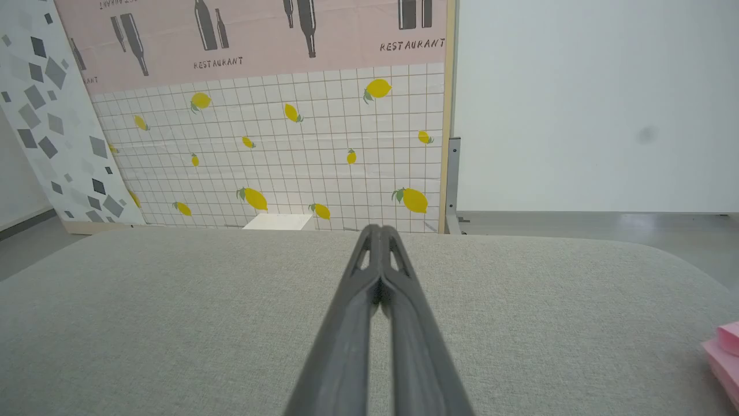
**How far does pixel 533,160 lie from the point of view of this shot? Tell me briefly.**
Roughly 993 mm from the viewpoint.

**Figure out the depth difference between pixel 570,223 and the closer grey fabric-covered table located at 173,300
Tell me briefly.**
Roughly 726 mm.

**Find the depth of pixel 133,152. Tell me briefly.**
Around 1078 mm.

**Pick the nearer of pixel 165,191 and pixel 114,91. Tell me briefly.**
Pixel 114,91.

**is pixel 588,65 nearer to camera compared to pixel 685,325
Return a boolean.**
False

**Based on this photo, what's the distance between pixel 570,223 and the grey fabric-covered table located at 173,300? Tell me briefly.**
1237 mm

